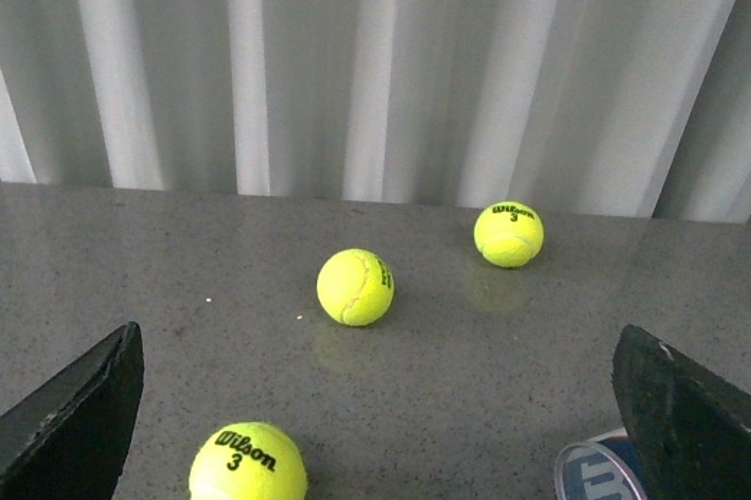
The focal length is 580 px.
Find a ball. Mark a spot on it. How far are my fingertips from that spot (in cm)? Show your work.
Where the fingertips would meet: pixel (371, 348), depth ~ 10.2 cm
Ball: pixel (250, 481), depth ~ 30.9 cm
Ahead = object depth - fingertip depth = 30.9 - 10.2 = 20.7 cm
Right of the fingertips ~ -4.7 cm
Down from the fingertips ~ 11.6 cm
Total distance = sqrt(ahead**2 + right**2 + down**2) = sqrt(20.7**2 + (-4.7)**2 + 11.6**2) = 24.2 cm
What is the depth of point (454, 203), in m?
0.729
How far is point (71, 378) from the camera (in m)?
0.082
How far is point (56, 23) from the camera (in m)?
0.627
